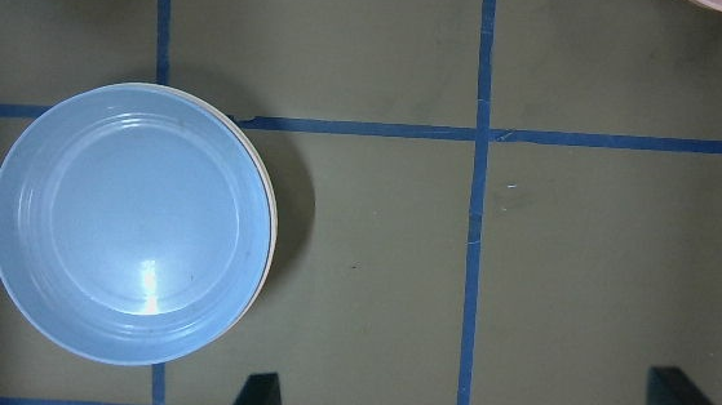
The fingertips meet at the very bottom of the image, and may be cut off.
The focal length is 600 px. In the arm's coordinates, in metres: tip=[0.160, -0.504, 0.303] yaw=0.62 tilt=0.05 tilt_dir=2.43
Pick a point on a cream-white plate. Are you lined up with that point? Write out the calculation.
Cream-white plate: at (273, 232)
Spot straight below the gripper: (437, 223)
Error right in the image ≈ -0.122 m
Error up in the image ≈ -0.001 m
Image right, in the arm's axes = (cos(yaw), sin(yaw)) = (cos(0.62), sin(0.62)) = (0.814, 0.581)
Image up, in the arm's axes = (-sin(yaw), cos(yaw)) = (-0.581, 0.814)
Move = error right × image right + error up × image up = -0.122 × (0.814, 0.581) + (-0.001) × (-0.581, 0.814) = (-0.099, -0.072) m
New position = tip + move = (0.160, -0.504) + (-0.099, -0.072) = (0.061, -0.576) m
Distance to move = √((-0.099)² + (-0.072)²) = 0.122 m
Lined up (within 0.02 m)? 0.122 ≥ 0.02, so no
